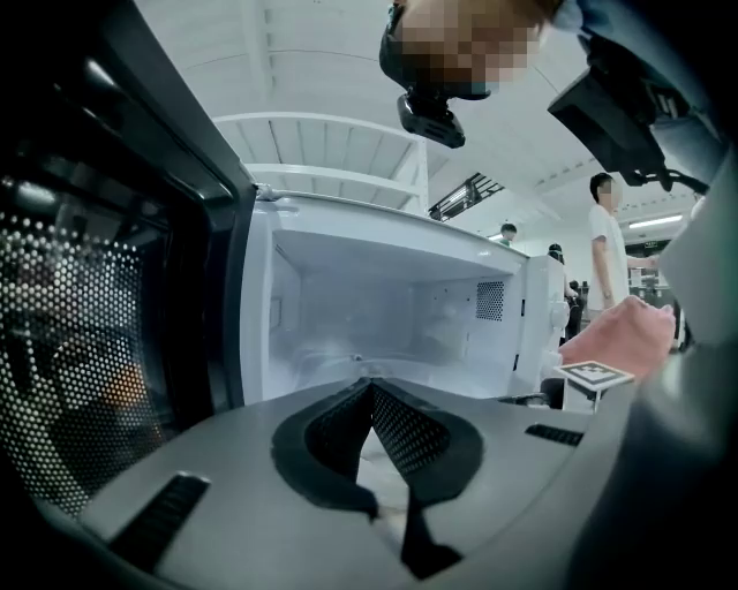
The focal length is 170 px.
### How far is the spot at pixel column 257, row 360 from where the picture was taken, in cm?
approx. 11 cm

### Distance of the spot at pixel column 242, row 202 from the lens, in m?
approx. 0.08 m

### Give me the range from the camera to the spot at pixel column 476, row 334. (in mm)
approx. 241 mm

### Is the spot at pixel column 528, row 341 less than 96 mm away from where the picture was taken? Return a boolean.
false

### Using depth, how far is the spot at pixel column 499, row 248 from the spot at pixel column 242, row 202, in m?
approx. 0.25 m

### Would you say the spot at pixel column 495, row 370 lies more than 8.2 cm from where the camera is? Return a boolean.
true

